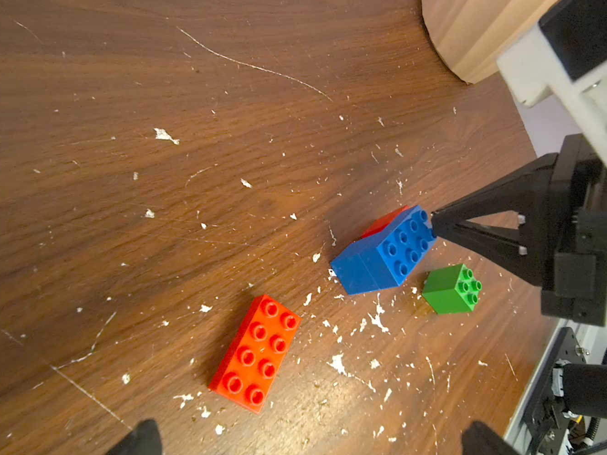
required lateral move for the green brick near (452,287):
Right.
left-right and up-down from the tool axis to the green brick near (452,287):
13.4 centimeters right / 7.4 centimeters down.
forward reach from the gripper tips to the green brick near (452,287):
17.6 centimeters.
